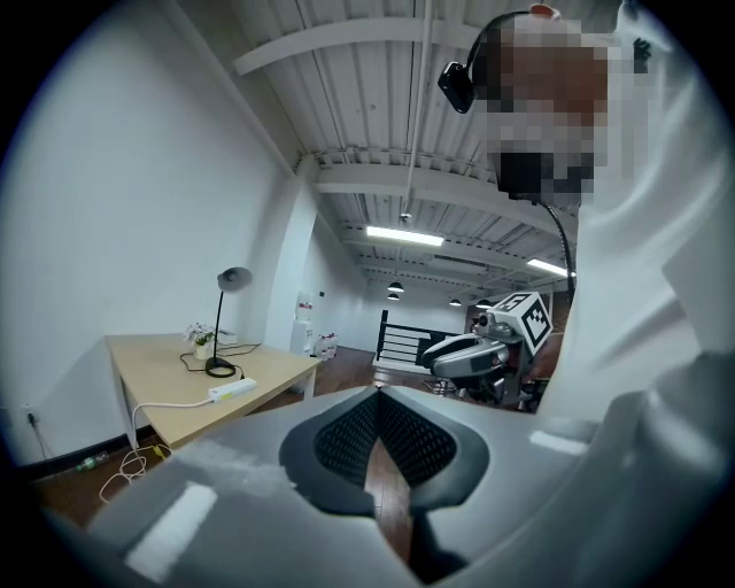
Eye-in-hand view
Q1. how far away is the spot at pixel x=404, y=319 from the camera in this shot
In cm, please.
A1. 457 centimetres

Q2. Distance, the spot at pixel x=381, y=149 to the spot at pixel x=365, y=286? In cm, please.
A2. 342 centimetres

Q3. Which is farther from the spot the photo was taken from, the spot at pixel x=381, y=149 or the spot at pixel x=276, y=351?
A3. The spot at pixel x=381, y=149

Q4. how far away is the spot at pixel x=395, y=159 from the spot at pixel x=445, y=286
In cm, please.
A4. 357 centimetres

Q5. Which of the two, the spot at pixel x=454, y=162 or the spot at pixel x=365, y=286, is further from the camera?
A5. The spot at pixel x=365, y=286

